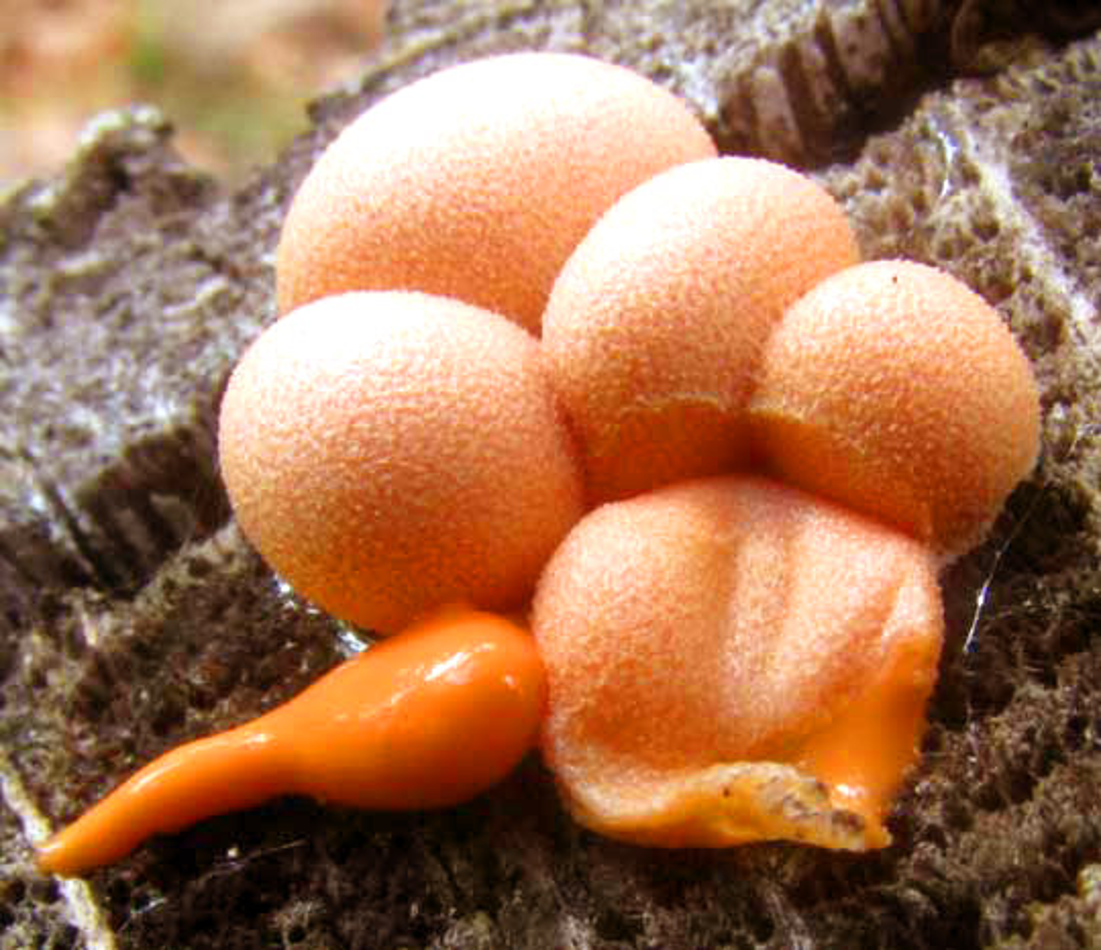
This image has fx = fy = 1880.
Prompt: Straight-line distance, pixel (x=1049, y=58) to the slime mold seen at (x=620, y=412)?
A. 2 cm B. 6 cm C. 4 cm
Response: A

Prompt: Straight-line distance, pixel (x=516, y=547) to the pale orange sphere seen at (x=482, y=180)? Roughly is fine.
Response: 1 cm

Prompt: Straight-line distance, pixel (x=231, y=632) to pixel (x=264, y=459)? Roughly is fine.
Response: 1 cm

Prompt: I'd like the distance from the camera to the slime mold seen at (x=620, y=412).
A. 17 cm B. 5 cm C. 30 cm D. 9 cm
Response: B

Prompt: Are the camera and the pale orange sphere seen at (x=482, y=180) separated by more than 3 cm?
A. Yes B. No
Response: A

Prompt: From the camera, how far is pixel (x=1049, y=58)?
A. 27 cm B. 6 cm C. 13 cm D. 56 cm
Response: B

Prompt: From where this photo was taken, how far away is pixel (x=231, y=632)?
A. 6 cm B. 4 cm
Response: A

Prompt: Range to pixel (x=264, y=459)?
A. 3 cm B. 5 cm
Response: B

